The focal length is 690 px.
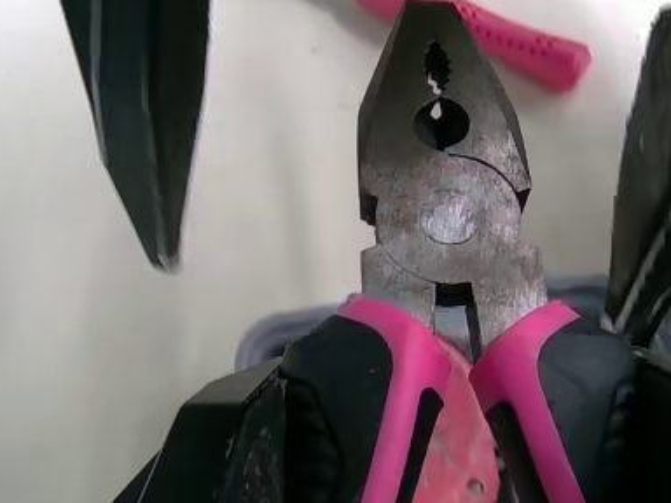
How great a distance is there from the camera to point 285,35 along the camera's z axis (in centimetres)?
28.4

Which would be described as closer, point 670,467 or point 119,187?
point 670,467

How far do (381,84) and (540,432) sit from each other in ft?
0.22

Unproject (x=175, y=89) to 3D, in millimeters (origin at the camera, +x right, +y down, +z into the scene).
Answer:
(-23, -23, 105)

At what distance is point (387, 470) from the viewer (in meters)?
0.08

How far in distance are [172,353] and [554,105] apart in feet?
0.54

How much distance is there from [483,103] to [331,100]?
0.15 m

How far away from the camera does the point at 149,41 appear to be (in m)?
0.10

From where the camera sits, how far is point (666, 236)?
3.39 inches

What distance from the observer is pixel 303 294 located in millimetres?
222

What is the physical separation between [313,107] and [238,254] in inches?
2.66

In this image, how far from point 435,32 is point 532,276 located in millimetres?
48

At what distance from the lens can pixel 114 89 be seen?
96mm

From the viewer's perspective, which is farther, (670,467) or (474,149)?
(474,149)

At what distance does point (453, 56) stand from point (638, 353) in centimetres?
6.0

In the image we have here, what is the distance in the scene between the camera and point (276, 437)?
0.08 meters

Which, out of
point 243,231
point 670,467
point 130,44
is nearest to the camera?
point 670,467

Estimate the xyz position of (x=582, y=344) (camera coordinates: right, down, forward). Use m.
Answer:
(0.032, 0.012, 0.087)

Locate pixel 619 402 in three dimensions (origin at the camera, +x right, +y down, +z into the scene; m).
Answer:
(0.035, 0.019, 0.082)

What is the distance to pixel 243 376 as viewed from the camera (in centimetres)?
8.5

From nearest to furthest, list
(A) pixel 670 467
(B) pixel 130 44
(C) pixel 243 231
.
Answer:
(A) pixel 670 467 → (B) pixel 130 44 → (C) pixel 243 231

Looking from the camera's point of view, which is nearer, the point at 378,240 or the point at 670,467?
the point at 670,467

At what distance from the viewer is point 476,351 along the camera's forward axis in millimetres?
99
